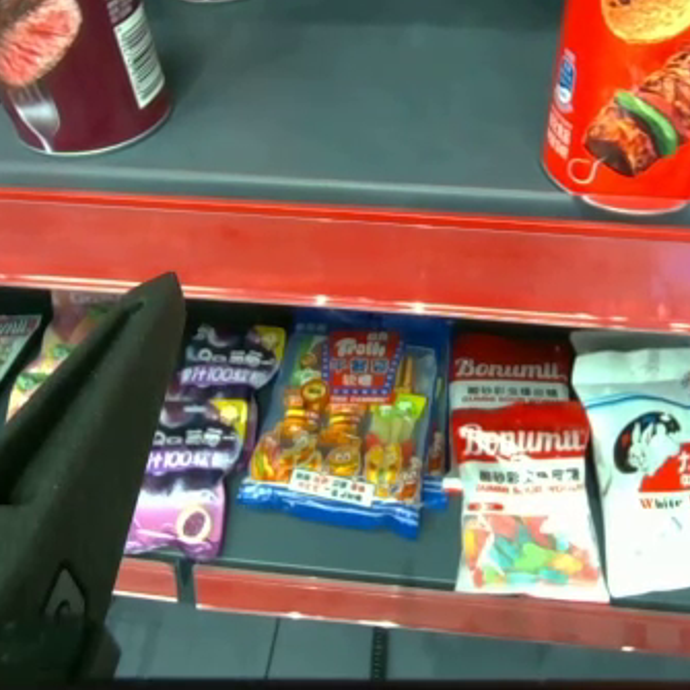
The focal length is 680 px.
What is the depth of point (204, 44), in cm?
33.8
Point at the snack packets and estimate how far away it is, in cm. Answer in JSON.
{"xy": [357, 433], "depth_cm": 61.1}
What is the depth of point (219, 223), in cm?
25.8
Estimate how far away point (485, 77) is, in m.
0.31
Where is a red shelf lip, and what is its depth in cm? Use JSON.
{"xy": [421, 248], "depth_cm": 25.1}
